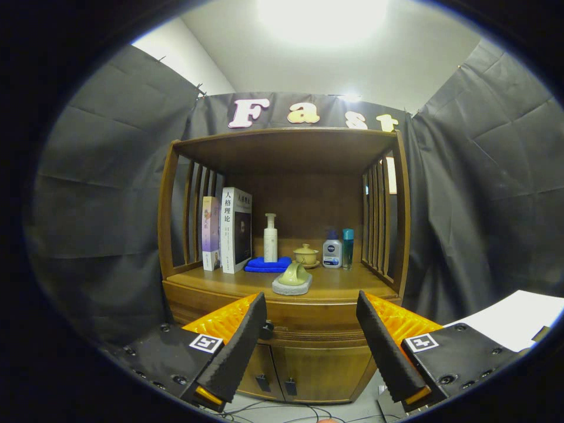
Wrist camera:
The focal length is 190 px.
**What distance separates the point at 222,292 from the camera?**
Approx. 35.7 centimetres

**What distance separates the point at 211,187 from the camera?**
Approx. 64.7 centimetres

**What distance separates the point at 277,192 from the camera?**
Approx. 72.8 centimetres

**What distance separates the point at 334,169 from the camera?**
Approx. 62.9 centimetres

**What distance separates the point at 453,113 from the camera?**
Approx. 73.5 centimetres

**What distance separates the point at 239,174 from the camera?**
Approx. 72.9 centimetres

**How far off is the point at 211,187 from the point at 453,113?**
Approx. 154.9 centimetres

